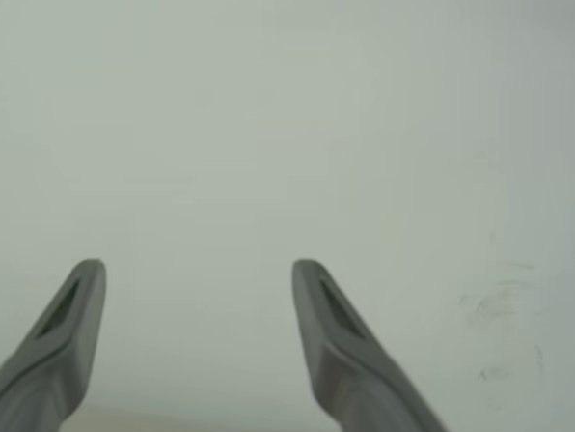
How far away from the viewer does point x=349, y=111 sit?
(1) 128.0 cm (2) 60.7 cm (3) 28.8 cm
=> 2
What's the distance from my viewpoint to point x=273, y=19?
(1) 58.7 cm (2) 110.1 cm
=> 1
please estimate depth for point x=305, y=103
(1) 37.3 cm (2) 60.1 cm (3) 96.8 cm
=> 2
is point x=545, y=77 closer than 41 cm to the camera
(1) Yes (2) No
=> 2
